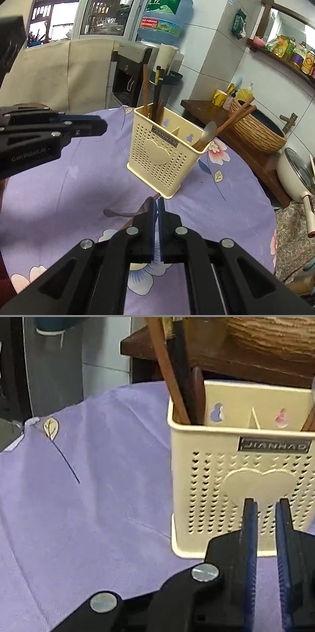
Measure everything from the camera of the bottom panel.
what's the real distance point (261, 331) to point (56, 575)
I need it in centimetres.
That's roughly 64.9 cm.

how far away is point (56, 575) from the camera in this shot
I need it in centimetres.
30.1 cm.

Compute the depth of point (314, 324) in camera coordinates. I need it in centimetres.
I'd estimate 59.9 cm.

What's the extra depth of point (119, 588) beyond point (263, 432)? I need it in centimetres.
8.2 cm, approximately.

